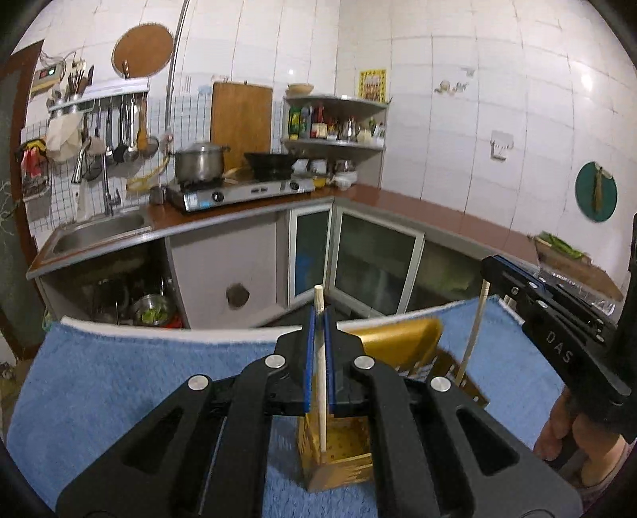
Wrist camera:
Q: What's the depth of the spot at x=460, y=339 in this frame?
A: 15.2 inches.
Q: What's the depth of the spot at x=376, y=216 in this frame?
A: 46.9 inches.
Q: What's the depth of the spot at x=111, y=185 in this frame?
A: 35.0 inches.
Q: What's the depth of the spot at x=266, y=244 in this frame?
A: 48.0 inches.
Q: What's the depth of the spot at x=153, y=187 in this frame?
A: 42.5 inches.
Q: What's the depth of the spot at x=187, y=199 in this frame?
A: 33.6 inches.
